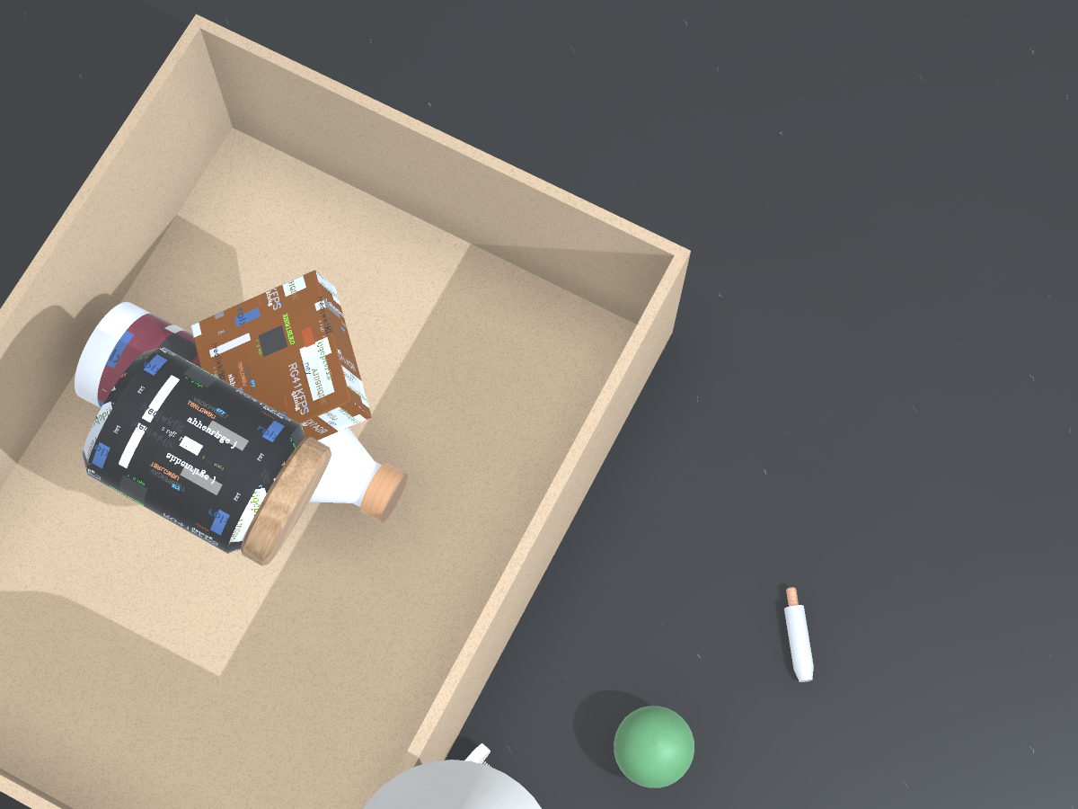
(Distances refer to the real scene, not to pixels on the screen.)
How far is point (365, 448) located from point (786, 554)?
24.6 centimetres

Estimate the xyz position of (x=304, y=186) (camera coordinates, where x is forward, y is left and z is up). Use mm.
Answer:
(1078, 140, 130)

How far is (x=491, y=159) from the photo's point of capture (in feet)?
3.136

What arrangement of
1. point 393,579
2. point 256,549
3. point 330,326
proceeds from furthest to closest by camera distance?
point 393,579 → point 330,326 → point 256,549

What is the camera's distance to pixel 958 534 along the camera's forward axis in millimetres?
1017

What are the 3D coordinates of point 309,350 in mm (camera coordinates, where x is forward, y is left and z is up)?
(941, 120, 28)

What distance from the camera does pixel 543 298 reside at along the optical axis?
3.467ft

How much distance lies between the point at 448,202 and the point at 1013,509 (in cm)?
36.5

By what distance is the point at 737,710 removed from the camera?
98.5cm

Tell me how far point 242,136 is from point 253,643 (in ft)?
1.016

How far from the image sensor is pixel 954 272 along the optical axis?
106.8cm

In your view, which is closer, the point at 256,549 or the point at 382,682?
the point at 256,549

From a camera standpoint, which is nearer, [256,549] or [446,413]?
[256,549]

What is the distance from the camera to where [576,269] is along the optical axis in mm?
1022

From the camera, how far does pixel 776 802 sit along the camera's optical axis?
96.9cm

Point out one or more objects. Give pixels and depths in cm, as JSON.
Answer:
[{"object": "plug", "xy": [799, 637], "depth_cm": 98.7}, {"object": "jar", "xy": [205, 455], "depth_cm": 86.5}]

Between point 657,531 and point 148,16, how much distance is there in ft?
1.476

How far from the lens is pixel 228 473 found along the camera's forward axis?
0.865 meters
